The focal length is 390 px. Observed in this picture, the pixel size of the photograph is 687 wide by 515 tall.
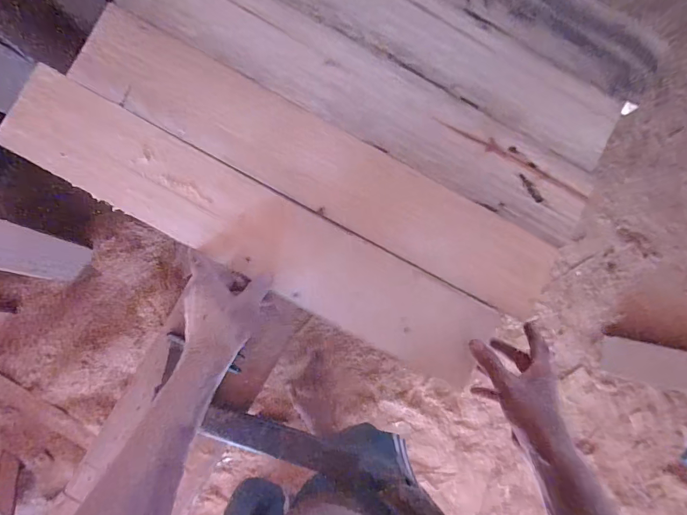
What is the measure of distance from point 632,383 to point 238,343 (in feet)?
4.774

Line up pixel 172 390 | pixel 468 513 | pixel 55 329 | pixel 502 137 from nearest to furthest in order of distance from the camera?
pixel 172 390
pixel 502 137
pixel 55 329
pixel 468 513

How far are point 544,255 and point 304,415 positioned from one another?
89.5cm

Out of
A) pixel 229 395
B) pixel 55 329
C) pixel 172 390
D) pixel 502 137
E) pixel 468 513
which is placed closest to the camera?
pixel 172 390

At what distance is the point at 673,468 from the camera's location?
4.251 feet

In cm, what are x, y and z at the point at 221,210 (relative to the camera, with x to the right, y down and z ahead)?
(-15.0, -5.6, 47.4)

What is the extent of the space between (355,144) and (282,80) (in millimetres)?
121

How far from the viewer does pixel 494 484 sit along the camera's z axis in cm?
122.8

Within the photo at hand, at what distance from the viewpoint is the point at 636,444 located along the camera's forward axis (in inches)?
51.12

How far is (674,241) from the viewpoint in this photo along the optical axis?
1.394 metres

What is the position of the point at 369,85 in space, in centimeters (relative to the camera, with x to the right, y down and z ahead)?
(3.2, -21.6, 50.2)

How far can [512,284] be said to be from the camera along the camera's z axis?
52.1 cm

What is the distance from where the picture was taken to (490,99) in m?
0.522

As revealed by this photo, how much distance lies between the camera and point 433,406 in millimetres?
1249

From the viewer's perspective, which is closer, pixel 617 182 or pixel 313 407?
pixel 313 407

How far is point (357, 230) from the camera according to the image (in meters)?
0.501

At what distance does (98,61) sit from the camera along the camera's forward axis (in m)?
0.455

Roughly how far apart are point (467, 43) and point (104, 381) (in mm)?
1148

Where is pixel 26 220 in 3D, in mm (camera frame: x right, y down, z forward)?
(-805, -92, 960)

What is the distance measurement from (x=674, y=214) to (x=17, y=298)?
2.017m

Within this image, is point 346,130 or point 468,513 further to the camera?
point 468,513

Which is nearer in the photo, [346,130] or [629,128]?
[346,130]

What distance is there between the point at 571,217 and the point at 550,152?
0.089 meters
